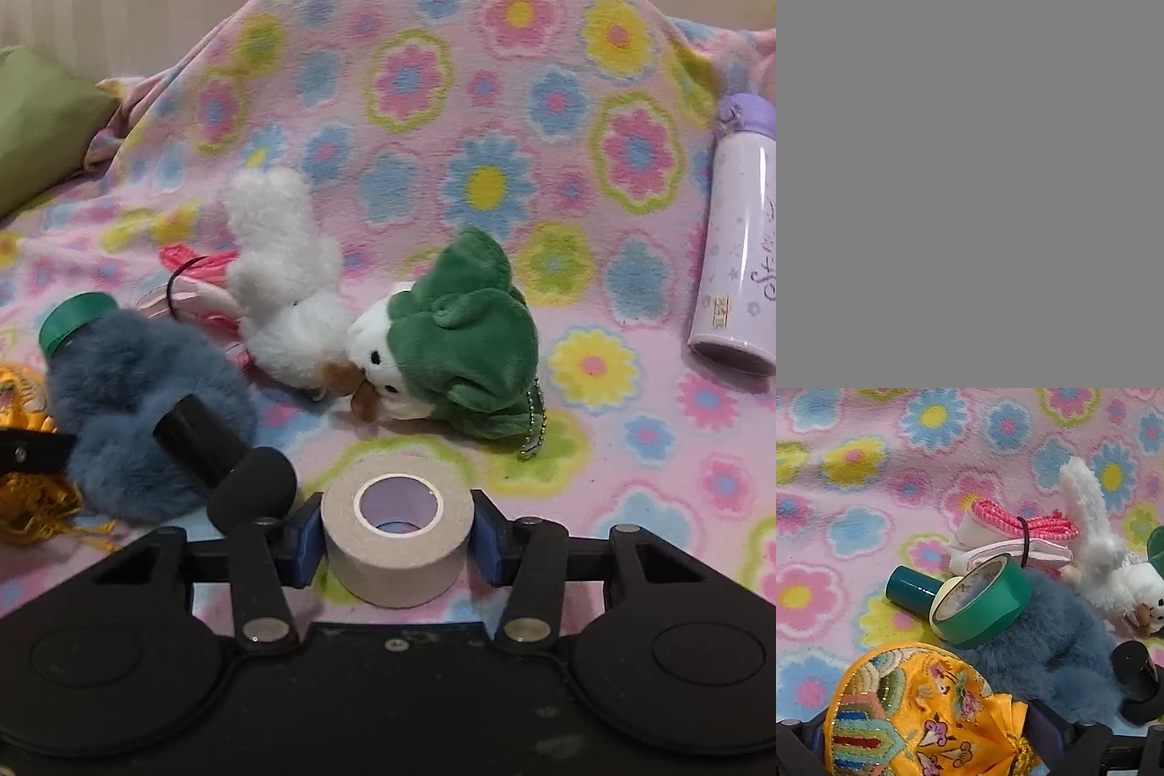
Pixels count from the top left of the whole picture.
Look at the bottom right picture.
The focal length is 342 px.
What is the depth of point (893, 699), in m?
0.116
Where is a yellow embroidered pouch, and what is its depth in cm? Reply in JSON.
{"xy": [920, 721], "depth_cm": 11.4}
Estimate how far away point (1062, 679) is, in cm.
15.4
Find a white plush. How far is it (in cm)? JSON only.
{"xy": [1099, 547], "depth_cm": 19.6}
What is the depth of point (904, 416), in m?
0.274
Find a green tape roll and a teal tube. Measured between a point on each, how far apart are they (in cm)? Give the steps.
Green tape roll: pixel (980, 602), depth ≈ 13.7 cm
Teal tube: pixel (915, 590), depth ≈ 20.0 cm
Difference across the image ≈ 3.2 cm
Depth difference = 20.0 - 13.7 = 6.3 cm
Straight-line distance = sqrt(difference across the image^2 + depth difference^2) = sqrt(3.2^2 + 6.3^2) = 7.1 cm
